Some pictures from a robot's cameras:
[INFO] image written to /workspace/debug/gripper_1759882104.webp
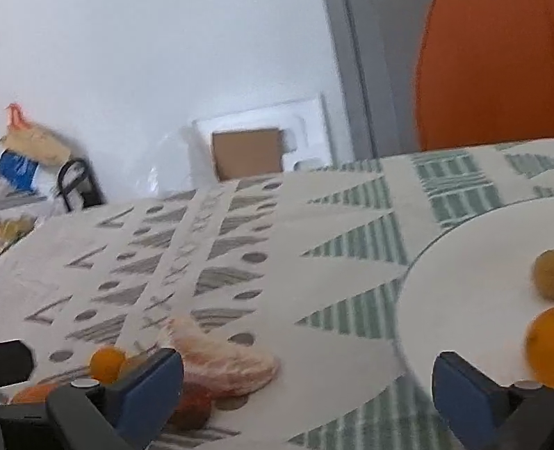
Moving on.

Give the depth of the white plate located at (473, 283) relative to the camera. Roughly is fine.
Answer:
About 0.27 m.
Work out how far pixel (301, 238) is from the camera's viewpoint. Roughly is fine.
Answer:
Approximately 0.40 m.
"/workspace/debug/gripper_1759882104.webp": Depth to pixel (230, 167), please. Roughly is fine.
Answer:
The depth is 1.79 m.
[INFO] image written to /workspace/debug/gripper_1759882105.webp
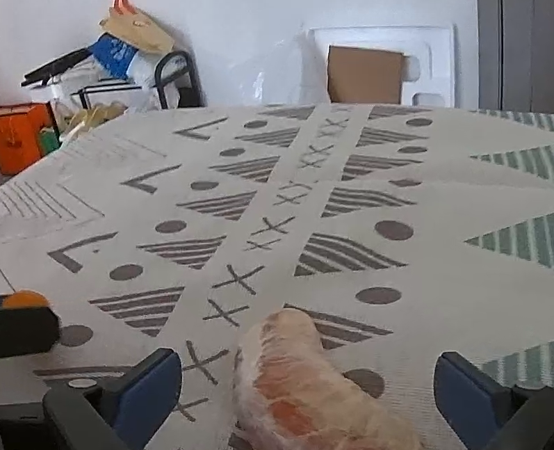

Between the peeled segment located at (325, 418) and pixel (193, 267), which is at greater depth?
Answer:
pixel (193, 267)
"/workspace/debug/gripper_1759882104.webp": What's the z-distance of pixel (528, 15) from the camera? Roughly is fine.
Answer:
Looks like 0.66 m.
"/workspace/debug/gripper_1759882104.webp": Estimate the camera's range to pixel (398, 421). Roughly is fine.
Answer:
Roughly 0.22 m from the viewpoint.
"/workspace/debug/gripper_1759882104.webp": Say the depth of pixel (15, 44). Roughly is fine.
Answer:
Depth: 1.76 m.
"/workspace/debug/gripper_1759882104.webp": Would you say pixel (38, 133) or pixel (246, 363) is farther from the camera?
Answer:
Pixel (38, 133), by depth.
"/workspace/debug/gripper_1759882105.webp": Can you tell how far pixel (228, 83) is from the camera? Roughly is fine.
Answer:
It's about 1.82 m away.
